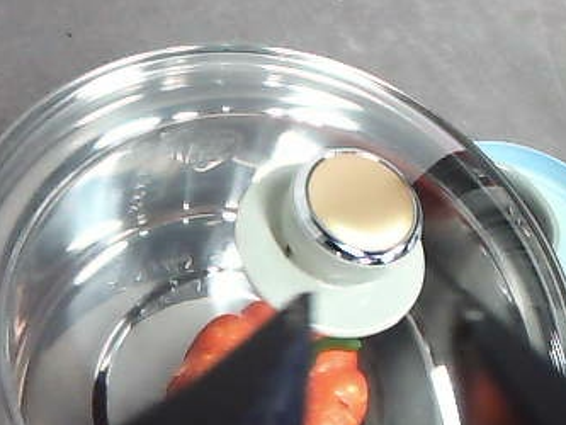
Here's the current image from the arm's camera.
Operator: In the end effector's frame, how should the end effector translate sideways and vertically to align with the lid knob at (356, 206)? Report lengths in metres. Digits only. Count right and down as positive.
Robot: (-0.009, 0.030)
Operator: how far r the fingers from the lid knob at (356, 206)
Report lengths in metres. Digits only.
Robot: 0.119
